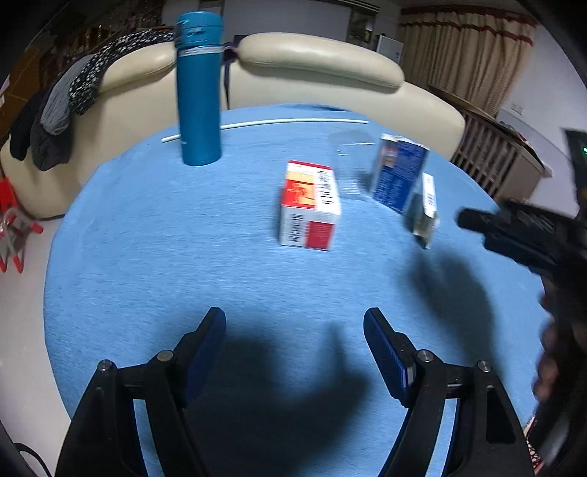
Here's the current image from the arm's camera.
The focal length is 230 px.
[INFO] the surface at 130,198 distance from the surface at 292,427: 304 mm.
[INFO] Euclidean the surface at 442,298–the surface at 127,158: 517 mm.
[INFO] which nearer the surface at 335,419 or the surface at 130,198: The surface at 335,419.
[INFO] distance from camera to the surface at 189,98: 219 mm.
[INFO] the surface at 442,298 depth: 189 mm.
[INFO] the surface at 189,98 → the surface at 335,419 length: 360 mm.
